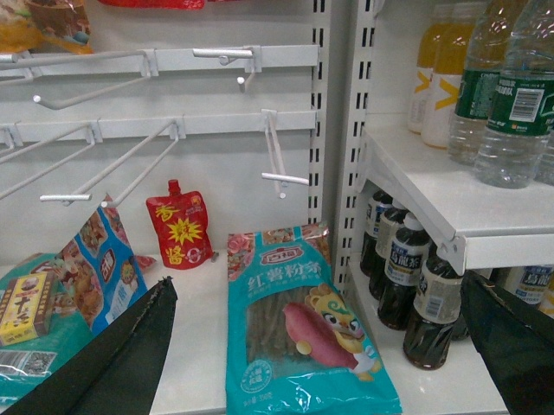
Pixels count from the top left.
approach-axis distance from fingertips to the dark red-labelled cola bottles - 26.8 cm
horizontal and vertical fingertip correction for the dark red-labelled cola bottles - right by 18.9 cm, down by 27.3 cm
the teal snack bag vertical misalignment, end effector frame - down by 29.7 cm
fingertips to the teal snack bag along approach axis - 25.9 cm
